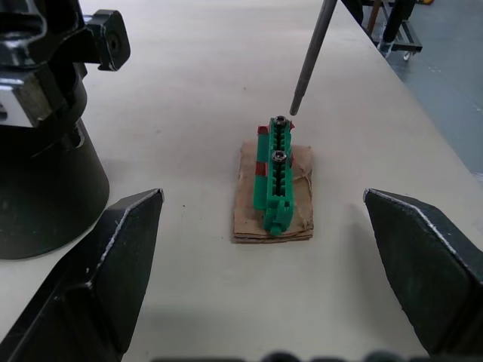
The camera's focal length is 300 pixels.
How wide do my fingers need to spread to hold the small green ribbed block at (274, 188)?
13 mm
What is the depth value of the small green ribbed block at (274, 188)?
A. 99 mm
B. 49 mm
A
